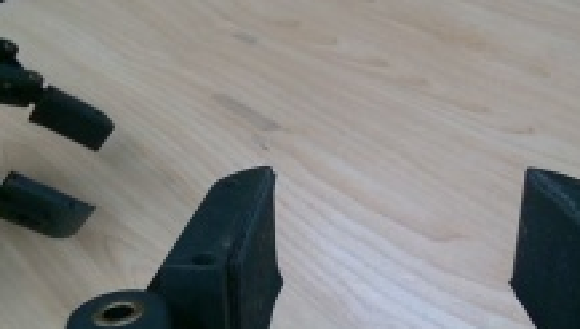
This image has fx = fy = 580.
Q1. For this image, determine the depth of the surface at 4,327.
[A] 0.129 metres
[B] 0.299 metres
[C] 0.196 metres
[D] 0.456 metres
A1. B

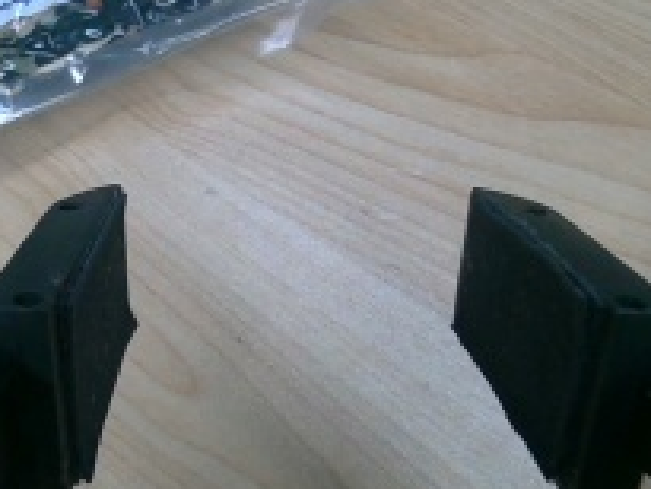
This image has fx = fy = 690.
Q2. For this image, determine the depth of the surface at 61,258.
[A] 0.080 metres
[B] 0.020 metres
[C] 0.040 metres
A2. A

